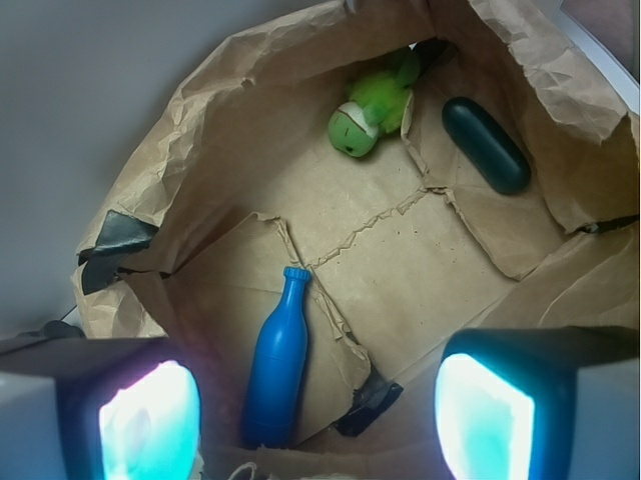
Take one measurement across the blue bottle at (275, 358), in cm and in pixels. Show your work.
Actual size ≈ 3.3 cm
Opposite edges: (254, 354), (305, 364)
Size in pixels = √((305 - 254)² + (364 - 354)²) = 52 px
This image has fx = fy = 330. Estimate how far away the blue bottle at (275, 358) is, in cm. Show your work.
Depth = focal length × actual size / size in pixels = 330 × 3.3 / 52 = 20.9 cm
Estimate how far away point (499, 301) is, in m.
0.21
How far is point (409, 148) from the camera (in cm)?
21.2
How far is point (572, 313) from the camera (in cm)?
13.0
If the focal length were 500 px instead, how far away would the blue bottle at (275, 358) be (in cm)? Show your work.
Depth = focal length × actual size / size in pixels = 500 × 3.3 / 52 = 31.7 cm
